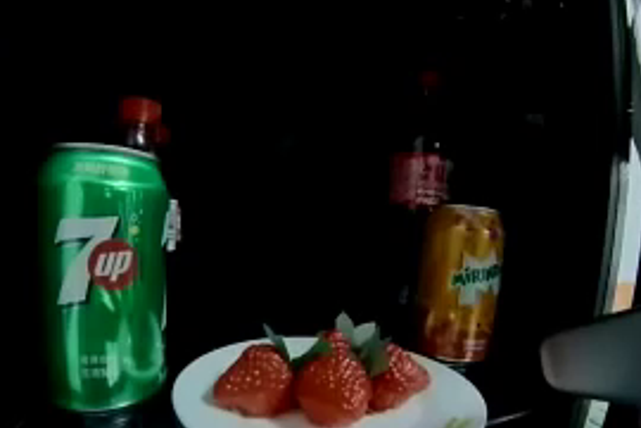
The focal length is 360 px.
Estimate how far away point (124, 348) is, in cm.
13.0
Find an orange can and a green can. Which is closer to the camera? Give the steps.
Orange can: at (464, 238), depth ≈ 23.4 cm
Green can: at (100, 191), depth ≈ 11.9 cm
Depths: 11.9 < 23.4
Closer: green can
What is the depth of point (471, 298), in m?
0.235
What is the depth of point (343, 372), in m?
0.139
